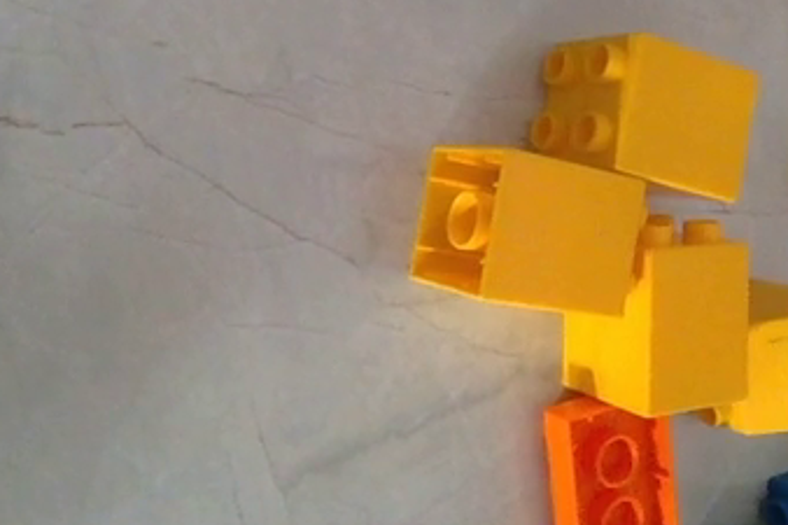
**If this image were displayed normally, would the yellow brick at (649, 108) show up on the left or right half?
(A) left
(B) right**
B

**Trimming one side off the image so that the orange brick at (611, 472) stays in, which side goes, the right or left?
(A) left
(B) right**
A

